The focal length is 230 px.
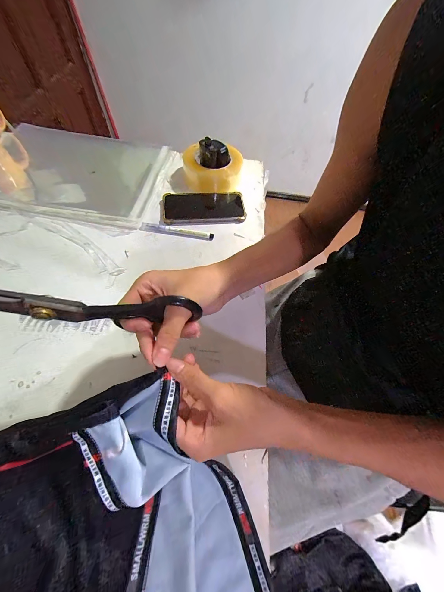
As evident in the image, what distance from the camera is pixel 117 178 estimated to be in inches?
23.11

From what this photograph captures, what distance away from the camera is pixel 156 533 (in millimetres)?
246

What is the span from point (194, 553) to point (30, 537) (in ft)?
0.55

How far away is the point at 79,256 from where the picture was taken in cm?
41.3

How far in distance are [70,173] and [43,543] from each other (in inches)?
27.37

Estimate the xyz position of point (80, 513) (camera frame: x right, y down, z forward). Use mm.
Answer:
(-152, 234, 252)

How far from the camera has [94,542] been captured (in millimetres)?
241

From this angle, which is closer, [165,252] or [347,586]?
[165,252]

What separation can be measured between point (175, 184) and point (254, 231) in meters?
0.22

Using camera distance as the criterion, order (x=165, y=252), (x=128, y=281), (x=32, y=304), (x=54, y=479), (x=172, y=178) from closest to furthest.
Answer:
(x=32, y=304) → (x=54, y=479) → (x=128, y=281) → (x=165, y=252) → (x=172, y=178)

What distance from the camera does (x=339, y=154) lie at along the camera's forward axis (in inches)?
11.24

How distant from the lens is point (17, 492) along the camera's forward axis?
249mm

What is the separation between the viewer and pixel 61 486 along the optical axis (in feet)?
0.84

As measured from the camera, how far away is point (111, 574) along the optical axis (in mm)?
228

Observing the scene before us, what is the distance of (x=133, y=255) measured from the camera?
426mm

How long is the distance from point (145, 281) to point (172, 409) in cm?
12.3

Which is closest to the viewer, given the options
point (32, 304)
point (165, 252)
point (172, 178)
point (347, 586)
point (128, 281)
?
point (32, 304)

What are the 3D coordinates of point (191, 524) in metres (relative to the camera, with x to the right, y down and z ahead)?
(-0.033, 0.243, 0.249)

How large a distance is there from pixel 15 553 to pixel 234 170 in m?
0.63

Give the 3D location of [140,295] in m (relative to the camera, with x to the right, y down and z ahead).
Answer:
(-0.082, -0.001, 0.237)

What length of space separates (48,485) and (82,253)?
1.089ft

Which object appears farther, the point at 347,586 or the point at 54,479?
the point at 347,586

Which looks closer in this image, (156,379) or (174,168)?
(156,379)
